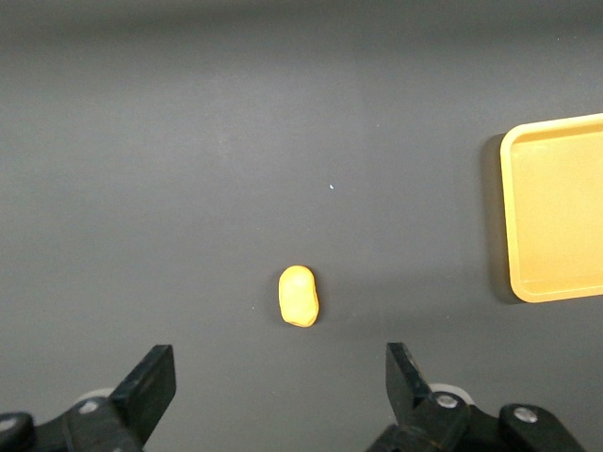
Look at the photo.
Question: Does the gap between the lens and the spot at 268,295 exceed 980 mm? Reply YES or NO.
Answer: NO

Question: Estimate depth: the spot at 15,216.
Answer: 570 mm

Question: Looking at this photo, what's the depth of the spot at 182,185?
Answer: 560 mm

